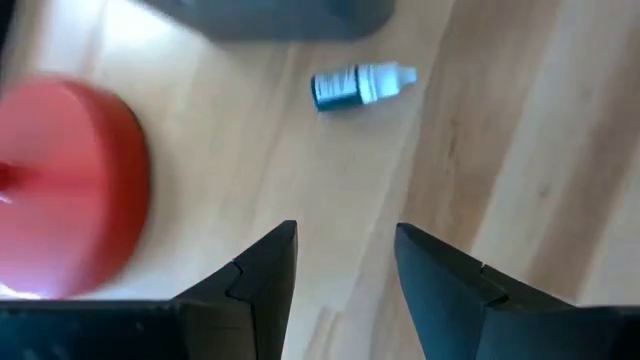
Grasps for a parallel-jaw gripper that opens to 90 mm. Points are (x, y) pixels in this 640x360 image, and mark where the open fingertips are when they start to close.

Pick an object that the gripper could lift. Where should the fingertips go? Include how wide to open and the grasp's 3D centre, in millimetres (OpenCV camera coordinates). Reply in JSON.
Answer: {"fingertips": [[282, 109], [455, 67]], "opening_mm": 89, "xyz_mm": [20, -47, 164]}

